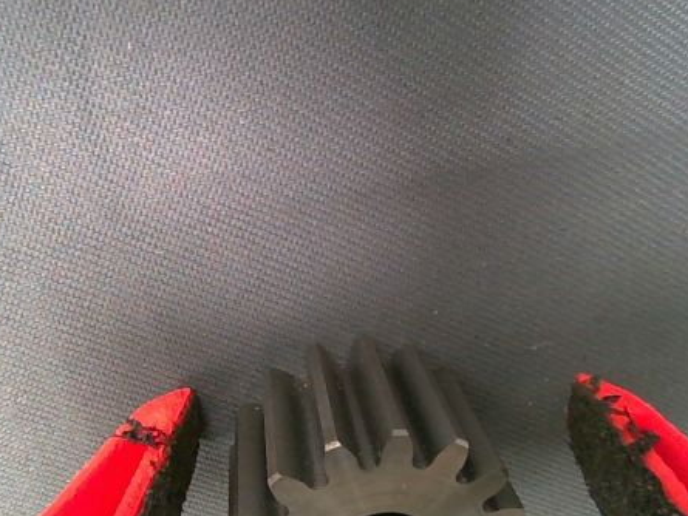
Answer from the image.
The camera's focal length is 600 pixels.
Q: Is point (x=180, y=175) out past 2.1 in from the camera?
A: Yes.
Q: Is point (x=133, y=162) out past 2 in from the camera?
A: Yes.
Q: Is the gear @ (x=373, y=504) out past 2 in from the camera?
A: Yes.
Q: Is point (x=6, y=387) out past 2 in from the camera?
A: Yes.
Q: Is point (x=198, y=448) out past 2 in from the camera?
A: Yes.
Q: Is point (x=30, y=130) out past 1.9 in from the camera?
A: Yes.
